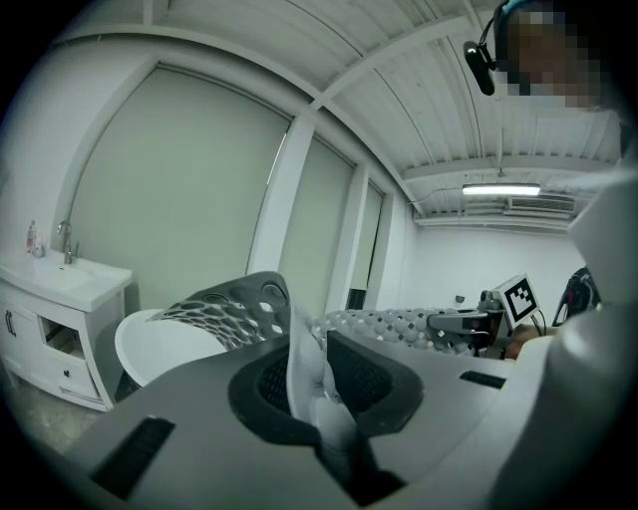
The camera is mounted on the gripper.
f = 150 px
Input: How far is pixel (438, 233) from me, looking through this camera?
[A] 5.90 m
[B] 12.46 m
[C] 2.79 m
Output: C
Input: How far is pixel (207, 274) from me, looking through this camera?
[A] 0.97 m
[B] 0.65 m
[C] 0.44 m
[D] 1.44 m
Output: A
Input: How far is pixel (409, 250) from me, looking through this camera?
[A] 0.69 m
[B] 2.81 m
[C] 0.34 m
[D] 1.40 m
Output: B
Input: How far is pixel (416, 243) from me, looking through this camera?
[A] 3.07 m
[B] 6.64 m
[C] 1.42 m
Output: A
